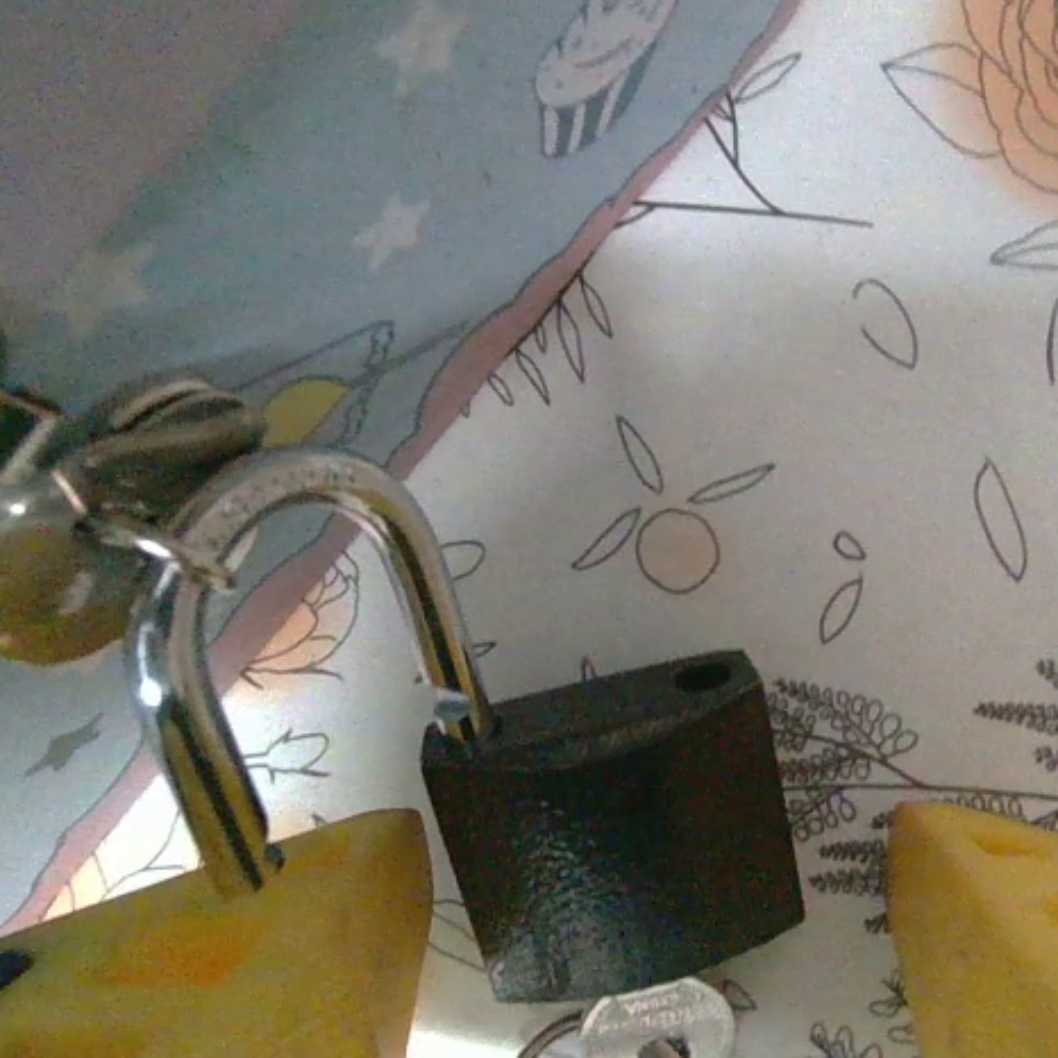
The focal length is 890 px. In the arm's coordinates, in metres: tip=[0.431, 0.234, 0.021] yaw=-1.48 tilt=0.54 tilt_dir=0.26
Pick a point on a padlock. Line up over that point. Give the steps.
Padlock: pixel (623, 820)
Going straight down, the gripper lands at: (660, 850)
Offset right in the picture ≈ -0.001 m
Offset up in the picture ≈ 0.006 m
Picture right, in the arm's axes = (cos(yaw), sin(yaw)) = (cos(-1.48), sin(-1.48)) = (0.091, -0.996)
Picture up, in the arm's axes = (-sin(yaw), cos(yaw)) = (0.996, 0.091)
Move = offset right × picture right + offset up × picture up = -0.001 × (0.091, -0.996) + 0.006 × (0.996, 0.091) = (0.006, 0.002) m
New position = tip + move = (0.431, 0.234) + (0.006, 0.002) = (0.437, 0.236) m
Length of the move = √(0.006² + 0.002²) = 0.006 m
Lined up before moving (within 0.02 m)? 0.006 < 0.02, so yes
